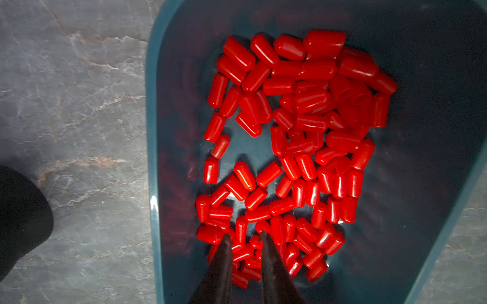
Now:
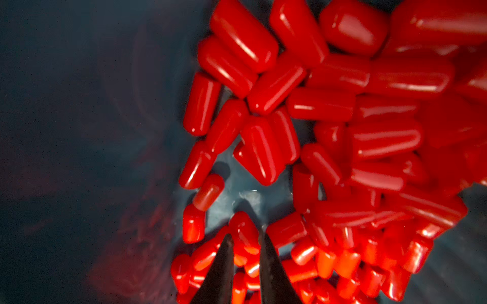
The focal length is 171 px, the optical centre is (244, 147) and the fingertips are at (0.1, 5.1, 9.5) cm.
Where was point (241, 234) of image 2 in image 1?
[240, 175]
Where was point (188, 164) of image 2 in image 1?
[209, 125]
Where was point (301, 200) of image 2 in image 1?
[276, 146]
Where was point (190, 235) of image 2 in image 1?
[209, 176]
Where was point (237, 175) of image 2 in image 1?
[237, 136]
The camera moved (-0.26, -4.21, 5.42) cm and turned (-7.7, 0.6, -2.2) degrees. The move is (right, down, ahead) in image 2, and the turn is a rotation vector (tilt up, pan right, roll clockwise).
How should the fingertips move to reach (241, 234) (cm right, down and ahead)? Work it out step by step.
Same point in image 1: (240, 175)
Lens distortion: small
With the camera's turn undone = (240, 175) rotated by (7.7, -0.6, 2.2) degrees = (238, 152)
Shift in y = 152 − 234 = -82 px
Pixels from centre = 152 − 147 = 5 px
Depth = (focal length × move down − pixels from centre × move ahead) ÷ shift = (171 × (-4.21) − 5 × 5.42) ÷ (-82) = (-719.91 − 27.1) ÷ (-82) = -747.01 ÷ (-82) = 9.1 cm
Right of the camera ≈ -0.2 cm
Down from the camera ≈ 4.3 cm
Offset = (right, down, depth) − fingertips = (-0.2, 4.3, 9.1) − (0.1, 5.1, 9.5) = (-0.3, -0.8, -0.4) cm
Between the fingers? yes
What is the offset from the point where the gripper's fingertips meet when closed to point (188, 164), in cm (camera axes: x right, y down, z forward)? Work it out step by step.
Same point in image 1: (209, 125)
Lens distortion: small
With the camera's turn undone = (209, 125) rotated by (7.7, -0.6, 2.2) degrees = (207, 100)
Shift in y = 100 − 164 = -64 px
Pixels from centre = 100 − 147 = -47 px
Depth = (focal length × move down − pixels from centre × move ahead) ÷ shift = (171 × (-4.21) − (-47) × 5.42) ÷ (-64) = (-719.91 − (-254.74)) ÷ (-64) = -465.17 ÷ (-64) = 7.3 cm
Right of the camera = (x − centre x) × depth ÷ focal length = (188 − 244) × 7.3 ÷ 171 = -2.4 cm
Down from the camera = (y − centre y) × depth ÷ focal length = (164 − 147) × 7.3 ÷ 171 = 0.7 cm
Offset = (right, down, depth) − fingertips = (-2.4, 0.7, 7.3) − (0.1, 5.1, 9.5) = (-2.5, -4.4, -2.2) cm
Between the fingers? no
